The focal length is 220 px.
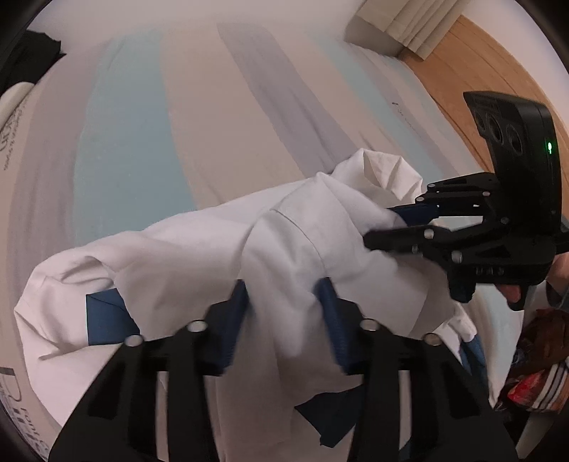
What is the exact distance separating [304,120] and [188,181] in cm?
20.2

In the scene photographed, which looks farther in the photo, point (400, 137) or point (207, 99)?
point (400, 137)

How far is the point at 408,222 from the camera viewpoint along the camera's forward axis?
0.164 meters

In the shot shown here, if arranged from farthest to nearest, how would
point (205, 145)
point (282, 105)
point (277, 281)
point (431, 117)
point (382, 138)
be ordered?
point (431, 117), point (382, 138), point (282, 105), point (205, 145), point (277, 281)

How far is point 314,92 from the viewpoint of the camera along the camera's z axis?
351mm

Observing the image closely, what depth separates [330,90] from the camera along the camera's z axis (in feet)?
1.245

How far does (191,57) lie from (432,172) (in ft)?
1.834

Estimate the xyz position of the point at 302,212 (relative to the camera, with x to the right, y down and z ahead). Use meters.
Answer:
(0.015, -0.015, 0.159)

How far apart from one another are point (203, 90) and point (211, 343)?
1.057ft

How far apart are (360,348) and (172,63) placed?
462 mm

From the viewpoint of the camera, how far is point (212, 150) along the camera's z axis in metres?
0.213

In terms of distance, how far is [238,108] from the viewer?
0.255 metres

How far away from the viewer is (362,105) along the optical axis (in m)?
0.403

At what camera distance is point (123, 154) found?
0.605 feet

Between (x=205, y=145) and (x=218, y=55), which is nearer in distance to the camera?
(x=205, y=145)

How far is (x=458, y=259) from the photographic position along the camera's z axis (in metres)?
0.109

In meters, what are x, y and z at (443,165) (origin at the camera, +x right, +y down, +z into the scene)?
(0.433, -0.182, 0.448)
